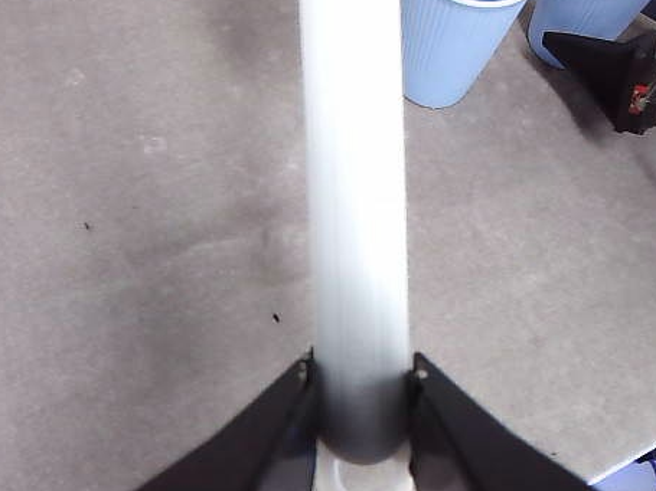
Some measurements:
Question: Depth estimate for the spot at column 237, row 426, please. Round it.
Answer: 0.10 metres

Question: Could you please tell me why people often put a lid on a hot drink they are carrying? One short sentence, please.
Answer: A lid helps prevent spills and keeps the drink warm for longer.

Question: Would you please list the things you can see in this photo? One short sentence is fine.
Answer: I can see a long white cylindrical object, dark gripper fingers, two ribbed blue cups or similar containers, a black object with a red mark, and a greyish surface.

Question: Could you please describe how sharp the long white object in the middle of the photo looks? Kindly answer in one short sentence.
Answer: It looks blurry and overexposed, while the surface behind it is in clearer focus.

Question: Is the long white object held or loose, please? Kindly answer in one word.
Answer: Held

